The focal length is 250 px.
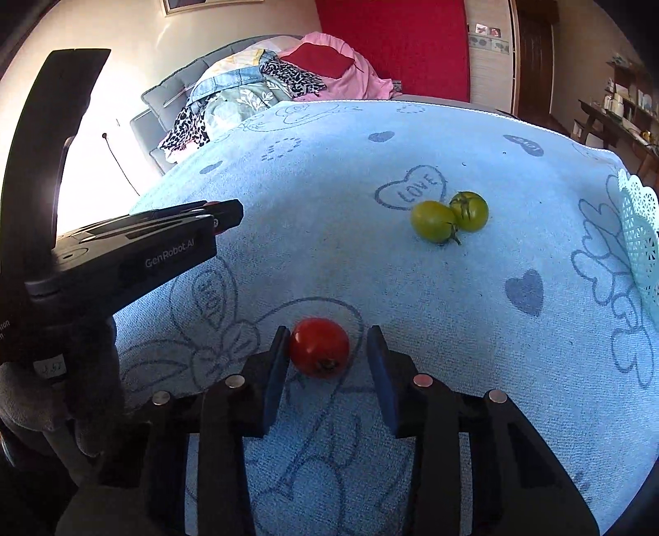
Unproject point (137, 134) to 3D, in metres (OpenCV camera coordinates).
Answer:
(-1.209, -0.871, 1.108)

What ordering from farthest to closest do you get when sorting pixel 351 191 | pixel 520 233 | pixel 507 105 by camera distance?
pixel 507 105 > pixel 351 191 > pixel 520 233

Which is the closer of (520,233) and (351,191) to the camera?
(520,233)

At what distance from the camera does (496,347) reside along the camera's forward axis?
0.352ft

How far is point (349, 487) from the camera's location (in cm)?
8.1

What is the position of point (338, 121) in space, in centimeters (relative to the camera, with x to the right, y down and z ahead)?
(1.9, -22.6, 33.8)

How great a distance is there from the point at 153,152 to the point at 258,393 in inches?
68.80

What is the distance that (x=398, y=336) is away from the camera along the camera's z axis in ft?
0.409

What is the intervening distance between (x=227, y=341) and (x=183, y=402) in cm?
7.5

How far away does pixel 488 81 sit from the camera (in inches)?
72.90

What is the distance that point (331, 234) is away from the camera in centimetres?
18.2

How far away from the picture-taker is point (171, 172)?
1.120ft

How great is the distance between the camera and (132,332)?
0.496ft

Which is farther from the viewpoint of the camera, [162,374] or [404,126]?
[404,126]

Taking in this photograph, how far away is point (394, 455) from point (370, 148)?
284 millimetres

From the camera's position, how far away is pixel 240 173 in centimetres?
27.5

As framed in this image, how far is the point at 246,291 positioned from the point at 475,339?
0.142 m
